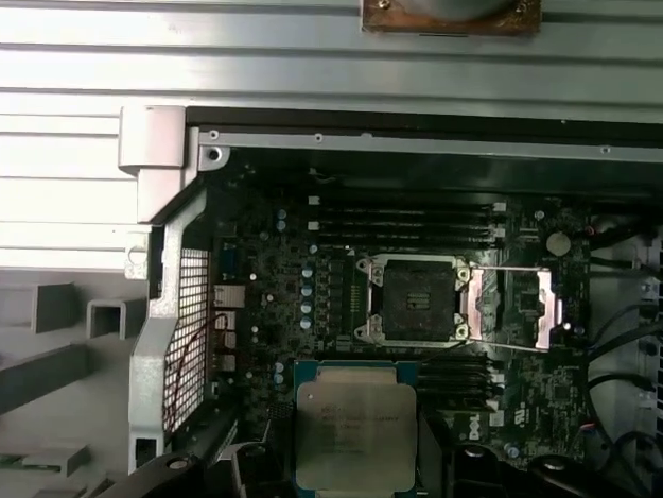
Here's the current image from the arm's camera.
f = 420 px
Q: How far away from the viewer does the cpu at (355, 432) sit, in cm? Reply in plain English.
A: Measured from the camera, the cpu at (355, 432) is 14.7cm away.
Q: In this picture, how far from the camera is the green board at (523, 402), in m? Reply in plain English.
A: From the viewpoint of this photo, the green board at (523, 402) is 0.343m away.
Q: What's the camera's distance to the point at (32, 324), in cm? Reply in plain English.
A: The point at (32, 324) appears at a camera distance of 31.9cm.
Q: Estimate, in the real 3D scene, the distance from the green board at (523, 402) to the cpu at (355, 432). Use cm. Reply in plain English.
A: The distance of the green board at (523, 402) from the cpu at (355, 432) is about 25.4cm.
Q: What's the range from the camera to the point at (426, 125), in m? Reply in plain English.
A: The distance from the camera to the point at (426, 125) is 0.199m.
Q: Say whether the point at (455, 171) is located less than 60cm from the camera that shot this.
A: yes
